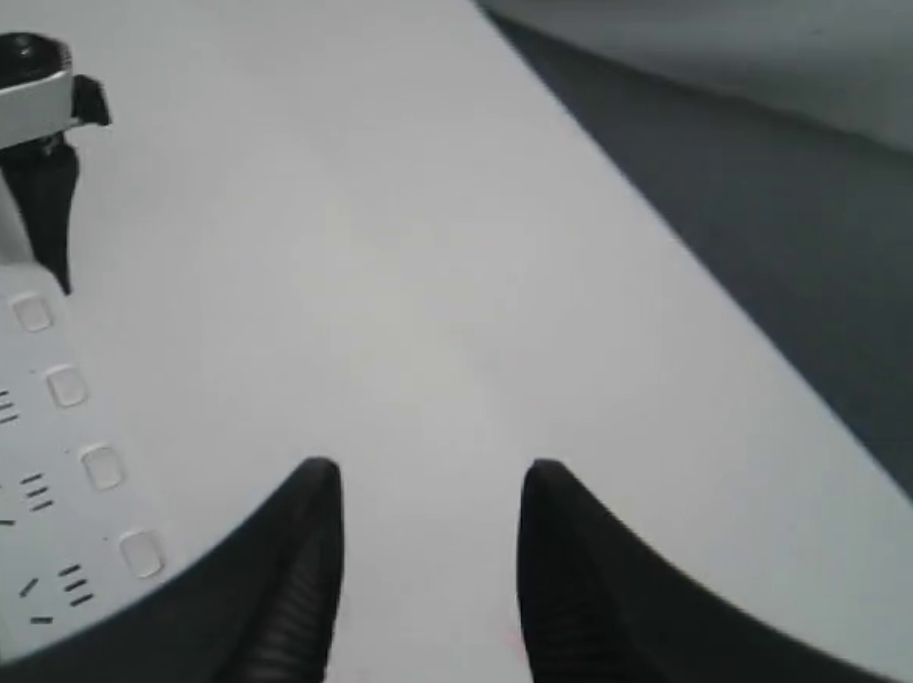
The lateral offset of the power strip at (47, 499) from the gripper fingertips is 14.4 cm to the left.
The estimated depth of the power strip at (47, 499) from the camera is 29.6 cm.
Looking down the gripper's axis, the fingertips are behind the switch at (103, 465) by 17.6 cm.
With respect to the gripper tips, the lateral displacement of the switch at (103, 465) is 13.0 cm to the left.
